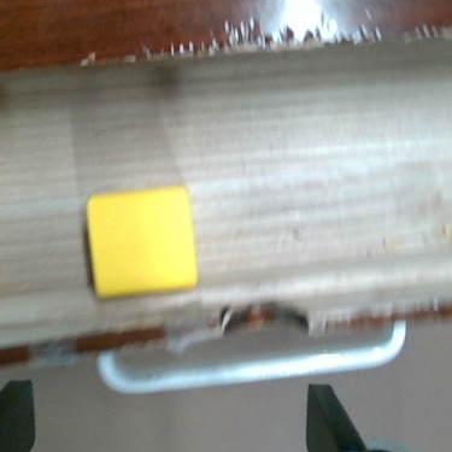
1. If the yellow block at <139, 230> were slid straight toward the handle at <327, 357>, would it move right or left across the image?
Right.
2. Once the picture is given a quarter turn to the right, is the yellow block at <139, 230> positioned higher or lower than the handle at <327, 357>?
Higher.
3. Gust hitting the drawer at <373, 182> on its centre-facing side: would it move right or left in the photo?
Right.
